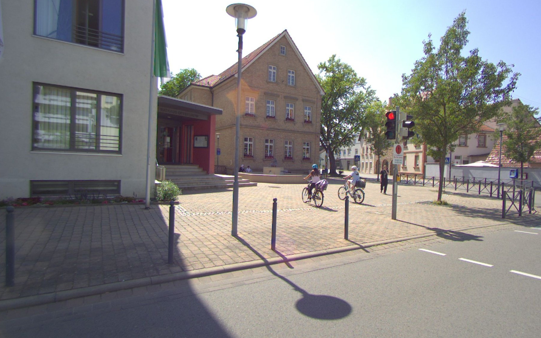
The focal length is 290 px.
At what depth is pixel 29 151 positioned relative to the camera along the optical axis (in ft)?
28.5

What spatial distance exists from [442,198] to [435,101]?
548 centimetres

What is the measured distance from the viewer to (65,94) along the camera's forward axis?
9512mm

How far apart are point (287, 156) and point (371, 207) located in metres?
23.0

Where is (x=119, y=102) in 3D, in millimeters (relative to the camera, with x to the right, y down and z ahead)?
(-5041, -2144, 9907)

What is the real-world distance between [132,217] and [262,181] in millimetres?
12712

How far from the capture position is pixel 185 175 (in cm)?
1442

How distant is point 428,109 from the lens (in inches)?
499

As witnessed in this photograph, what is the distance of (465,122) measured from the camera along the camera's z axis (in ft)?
41.4

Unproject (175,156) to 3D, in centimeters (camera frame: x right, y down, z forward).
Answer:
(-638, -79, 1986)

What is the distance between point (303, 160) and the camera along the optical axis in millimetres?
34421

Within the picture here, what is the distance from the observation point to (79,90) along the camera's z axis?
9.64 metres

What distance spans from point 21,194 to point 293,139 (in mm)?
27186

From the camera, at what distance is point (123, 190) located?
32.9ft

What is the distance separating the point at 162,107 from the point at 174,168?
3319 mm

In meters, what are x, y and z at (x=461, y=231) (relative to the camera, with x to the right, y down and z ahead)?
(4.78, 1.50, 7.29)

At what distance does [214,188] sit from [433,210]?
9.38 metres

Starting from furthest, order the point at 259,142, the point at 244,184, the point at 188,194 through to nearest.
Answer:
the point at 259,142, the point at 244,184, the point at 188,194

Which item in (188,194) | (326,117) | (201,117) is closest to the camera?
(188,194)

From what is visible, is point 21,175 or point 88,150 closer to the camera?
point 21,175

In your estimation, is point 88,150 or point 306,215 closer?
point 306,215

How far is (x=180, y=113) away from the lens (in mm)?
16440

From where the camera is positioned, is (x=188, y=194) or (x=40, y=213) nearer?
(x=40, y=213)
